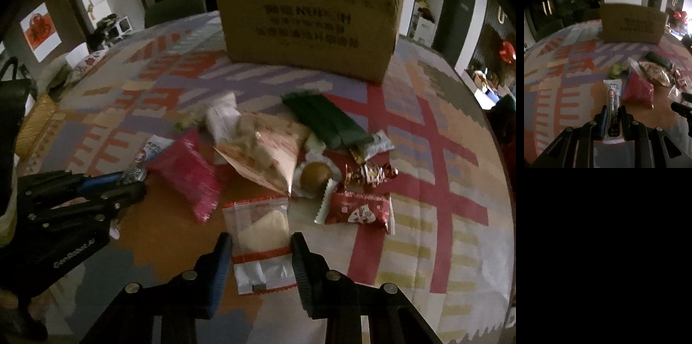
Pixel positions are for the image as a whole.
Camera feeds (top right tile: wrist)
From the camera's viewpoint, the farther of the red pouch at pixel (639, 90) and the small green candy at pixel (616, 71) is the small green candy.
The distance between the lens and the cardboard box at pixel (632, 32) is 22.4 cm.
The real-world distance between the long dark LYFEN snack bar at pixel (613, 102) and the cardboard box at pixel (632, 32) is approximately 24.5 cm.
